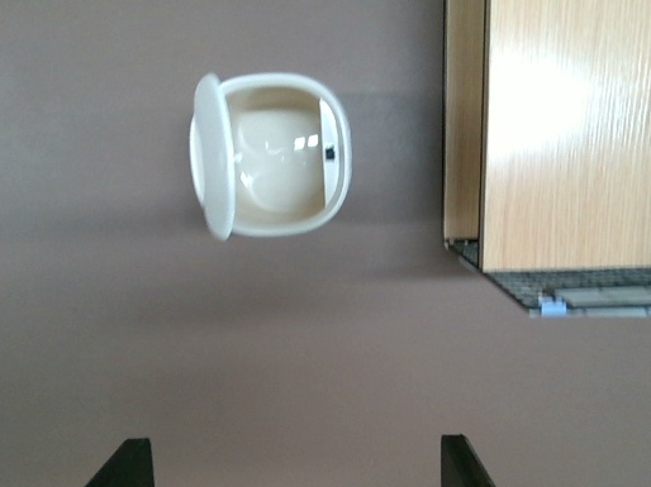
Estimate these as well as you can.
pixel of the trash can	(283, 157)
